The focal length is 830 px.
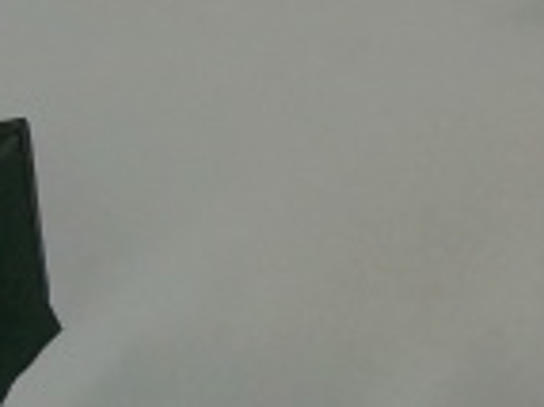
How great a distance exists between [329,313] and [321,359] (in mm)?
16

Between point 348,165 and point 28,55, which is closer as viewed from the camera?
point 348,165

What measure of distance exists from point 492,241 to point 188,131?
12.1cm

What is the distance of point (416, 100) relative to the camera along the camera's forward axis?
1.079ft

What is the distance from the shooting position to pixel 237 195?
29.6 centimetres

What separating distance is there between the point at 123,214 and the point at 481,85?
0.152 m

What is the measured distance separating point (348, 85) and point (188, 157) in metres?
0.074

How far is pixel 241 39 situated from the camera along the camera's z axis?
14.01 inches

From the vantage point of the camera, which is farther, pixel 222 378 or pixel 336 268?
pixel 336 268

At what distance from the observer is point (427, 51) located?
35.0 cm

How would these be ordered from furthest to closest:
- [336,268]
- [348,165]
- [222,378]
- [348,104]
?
[348,104], [348,165], [336,268], [222,378]

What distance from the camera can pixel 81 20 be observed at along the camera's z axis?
1.200ft

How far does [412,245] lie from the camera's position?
0.280 metres

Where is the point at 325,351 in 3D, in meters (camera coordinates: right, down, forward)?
(0.017, 0.044, 0.254)

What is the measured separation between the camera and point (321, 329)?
0.259 m

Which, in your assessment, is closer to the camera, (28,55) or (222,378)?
(222,378)

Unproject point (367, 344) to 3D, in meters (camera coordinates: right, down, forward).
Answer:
(0.030, 0.043, 0.255)

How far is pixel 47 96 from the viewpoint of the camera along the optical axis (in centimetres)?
33.2

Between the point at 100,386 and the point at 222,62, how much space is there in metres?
0.149

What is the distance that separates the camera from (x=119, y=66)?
1.131 ft

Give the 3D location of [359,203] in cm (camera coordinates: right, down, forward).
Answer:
(3.1, 0.0, 29.3)

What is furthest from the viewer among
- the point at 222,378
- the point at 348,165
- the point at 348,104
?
the point at 348,104

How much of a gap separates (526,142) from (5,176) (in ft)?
0.852
